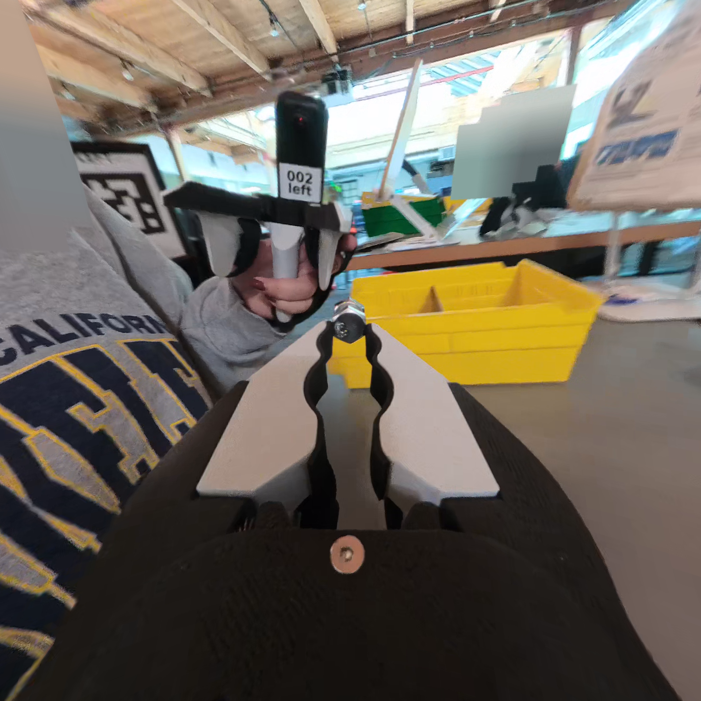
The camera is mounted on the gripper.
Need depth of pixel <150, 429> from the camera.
227 mm
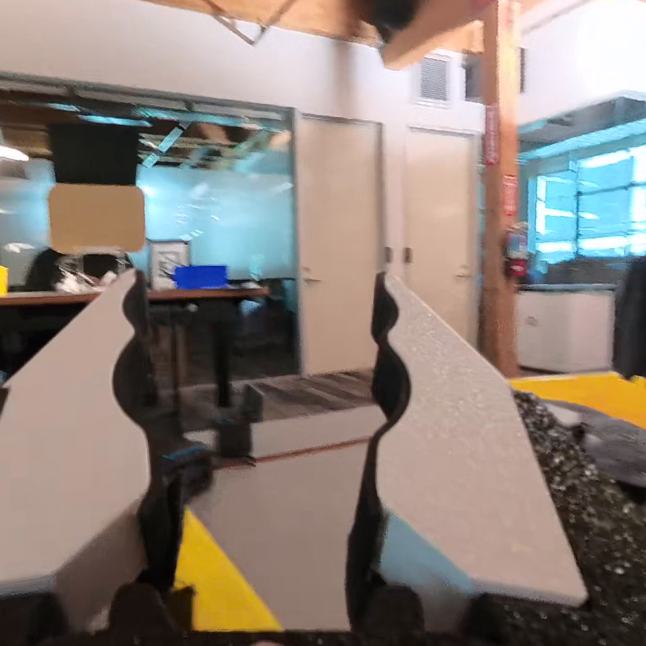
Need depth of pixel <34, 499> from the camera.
66 mm
